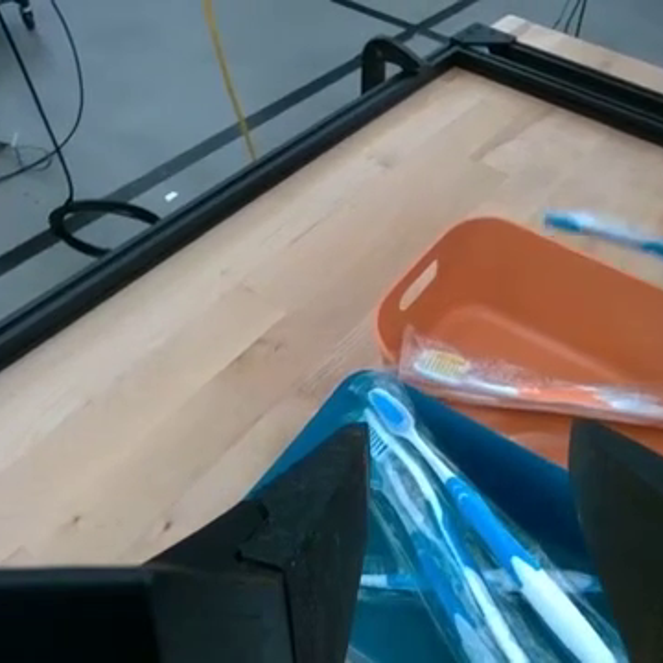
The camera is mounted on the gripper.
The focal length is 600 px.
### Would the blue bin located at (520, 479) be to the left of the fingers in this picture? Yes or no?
no

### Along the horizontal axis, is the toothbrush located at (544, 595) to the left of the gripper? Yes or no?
no

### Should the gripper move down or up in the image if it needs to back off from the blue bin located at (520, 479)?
up

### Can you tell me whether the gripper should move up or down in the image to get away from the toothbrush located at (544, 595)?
up

